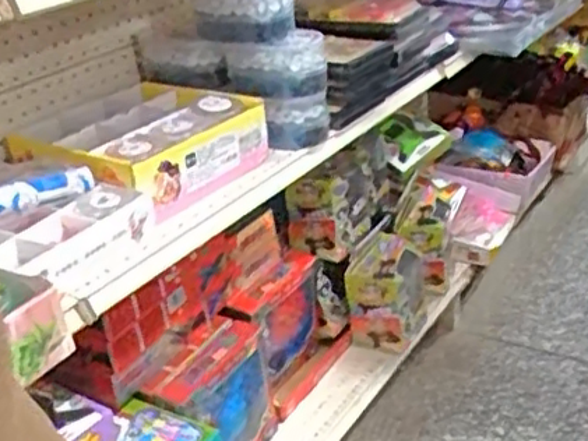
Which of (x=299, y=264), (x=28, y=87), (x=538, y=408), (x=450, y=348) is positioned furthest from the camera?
(x=450, y=348)

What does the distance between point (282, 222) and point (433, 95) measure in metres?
0.90

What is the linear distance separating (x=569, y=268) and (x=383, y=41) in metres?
0.95

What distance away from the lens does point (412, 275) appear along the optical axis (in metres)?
1.42

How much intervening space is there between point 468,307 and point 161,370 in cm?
88.5

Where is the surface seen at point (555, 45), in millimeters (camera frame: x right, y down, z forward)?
(739, -496, 2246)

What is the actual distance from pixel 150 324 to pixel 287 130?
1.083 ft

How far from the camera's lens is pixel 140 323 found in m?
1.07

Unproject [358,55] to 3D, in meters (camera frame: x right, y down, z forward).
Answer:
(0.101, -0.260, 1.255)

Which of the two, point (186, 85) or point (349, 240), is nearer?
point (186, 85)

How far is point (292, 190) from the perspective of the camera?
52.43 inches

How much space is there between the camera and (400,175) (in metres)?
1.66

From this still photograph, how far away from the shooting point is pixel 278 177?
1142 mm

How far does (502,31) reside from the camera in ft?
5.12

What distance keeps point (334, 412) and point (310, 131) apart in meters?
0.47

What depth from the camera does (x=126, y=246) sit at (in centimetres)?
91.0

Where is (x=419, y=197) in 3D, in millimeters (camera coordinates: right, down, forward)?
(247, -45, 1567)

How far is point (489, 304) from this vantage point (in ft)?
5.97

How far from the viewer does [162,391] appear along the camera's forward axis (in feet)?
3.56

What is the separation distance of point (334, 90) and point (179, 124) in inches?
10.19

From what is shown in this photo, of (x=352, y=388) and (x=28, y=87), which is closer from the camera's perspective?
(x=28, y=87)

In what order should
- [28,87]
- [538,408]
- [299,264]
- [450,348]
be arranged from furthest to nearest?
[450,348] > [538,408] > [299,264] > [28,87]

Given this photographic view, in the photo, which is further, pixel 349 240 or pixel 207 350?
pixel 349 240
